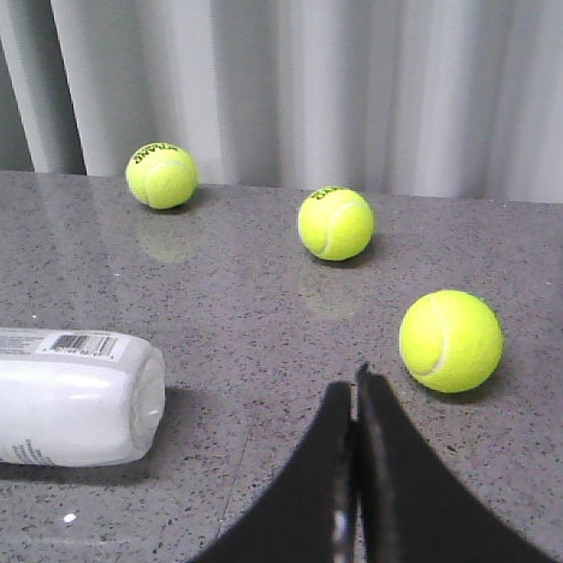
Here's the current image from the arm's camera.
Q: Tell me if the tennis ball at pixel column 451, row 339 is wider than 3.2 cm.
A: yes
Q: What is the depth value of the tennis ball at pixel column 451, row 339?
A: about 36.6 cm
